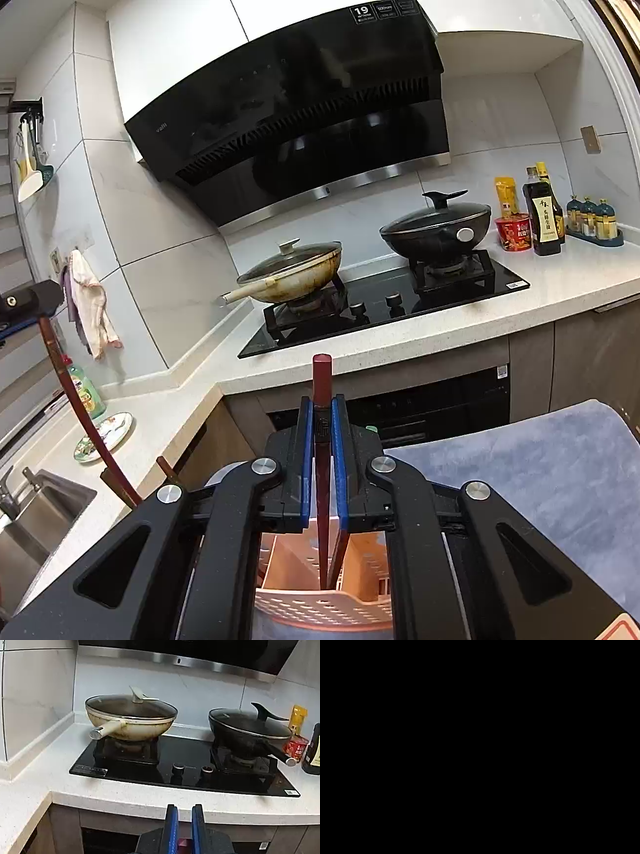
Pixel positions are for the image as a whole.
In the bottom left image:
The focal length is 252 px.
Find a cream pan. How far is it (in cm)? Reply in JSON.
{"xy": [131, 721], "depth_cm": 72.4}
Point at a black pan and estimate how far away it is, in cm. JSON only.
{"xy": [249, 726], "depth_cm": 82.2}
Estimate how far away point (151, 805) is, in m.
0.635
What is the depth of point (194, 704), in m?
1.154
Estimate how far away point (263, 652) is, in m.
0.964
